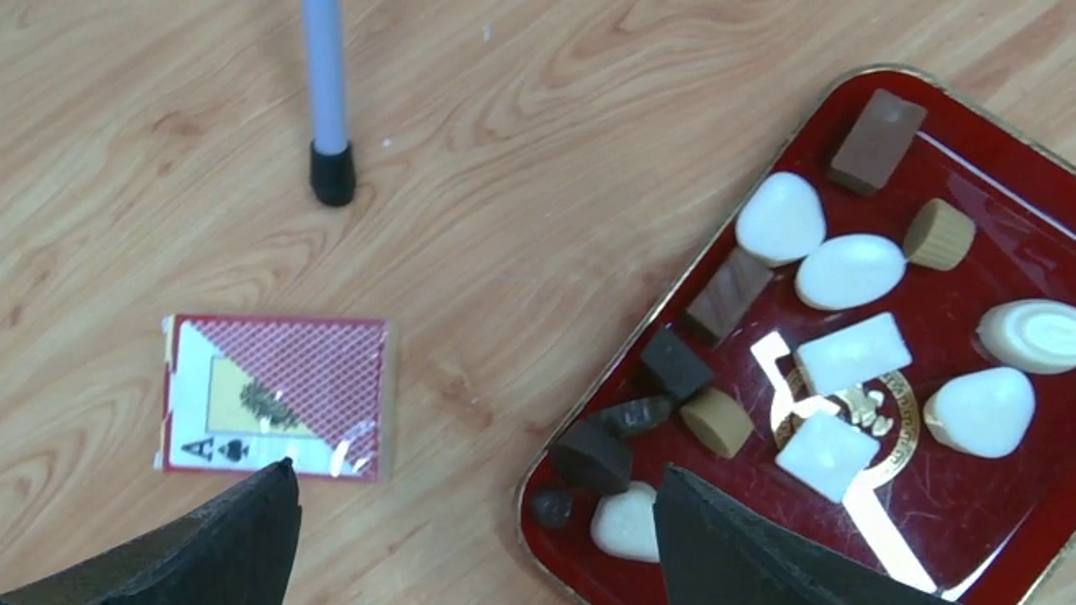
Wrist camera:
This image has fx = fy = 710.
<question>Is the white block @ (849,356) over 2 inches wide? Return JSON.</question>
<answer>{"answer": false}</answer>
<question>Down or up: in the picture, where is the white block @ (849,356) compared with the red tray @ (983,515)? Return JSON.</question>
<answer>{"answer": "up"}</answer>
